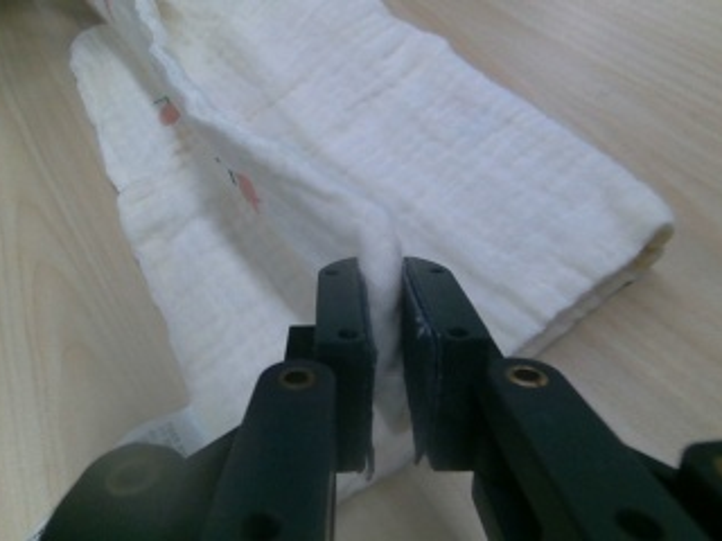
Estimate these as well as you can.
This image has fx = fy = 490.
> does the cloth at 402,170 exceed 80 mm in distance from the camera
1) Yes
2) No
1
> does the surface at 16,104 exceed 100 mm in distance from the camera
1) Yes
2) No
1
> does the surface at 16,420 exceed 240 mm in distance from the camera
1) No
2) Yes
1
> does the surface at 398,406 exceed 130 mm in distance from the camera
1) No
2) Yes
1
